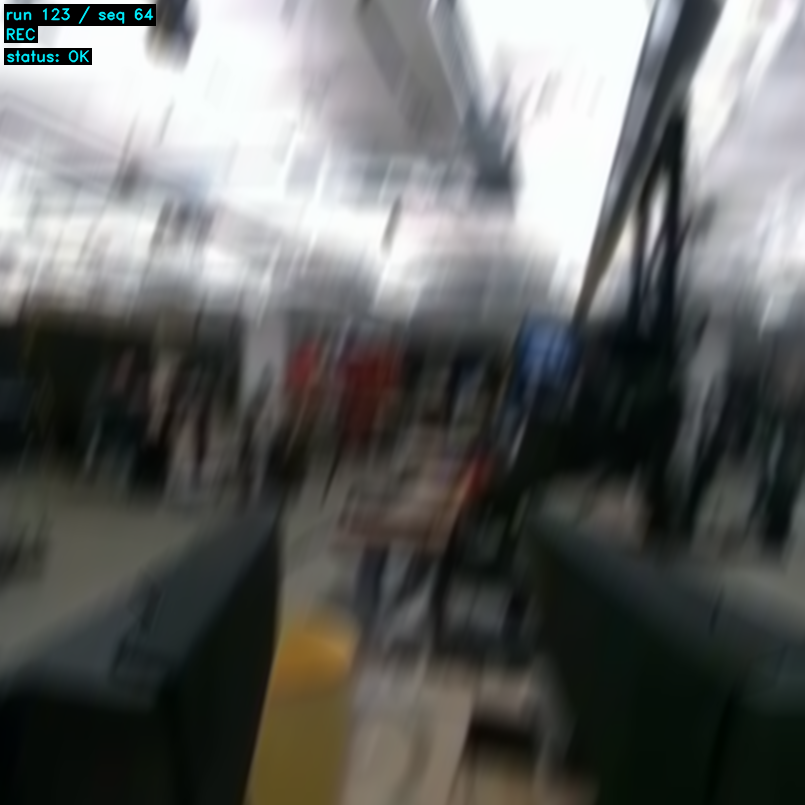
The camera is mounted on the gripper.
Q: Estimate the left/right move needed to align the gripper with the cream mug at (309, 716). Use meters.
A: Approximately 0.025 metres to the left.
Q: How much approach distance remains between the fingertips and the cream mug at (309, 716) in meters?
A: 0.118 metres.
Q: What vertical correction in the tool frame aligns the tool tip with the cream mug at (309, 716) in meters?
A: A correction of 0.145 metres down.
